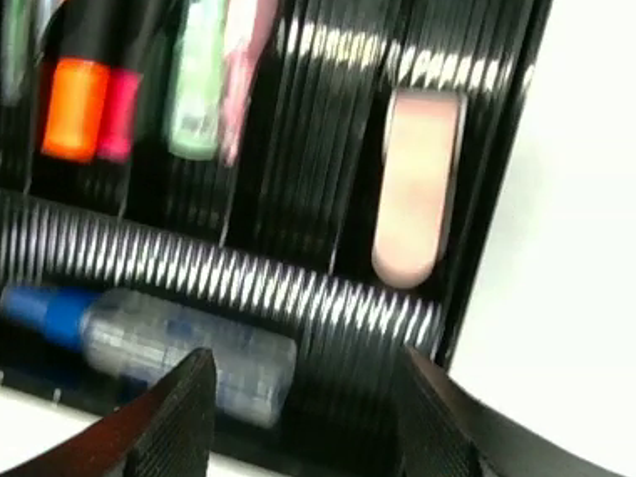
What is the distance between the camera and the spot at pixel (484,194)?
Close to 0.212 m.
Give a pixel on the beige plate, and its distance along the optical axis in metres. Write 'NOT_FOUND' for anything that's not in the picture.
NOT_FOUND
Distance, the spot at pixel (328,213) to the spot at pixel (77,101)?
0.105 m or so.
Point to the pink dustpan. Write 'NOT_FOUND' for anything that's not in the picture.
NOT_FOUND
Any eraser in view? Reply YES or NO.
YES
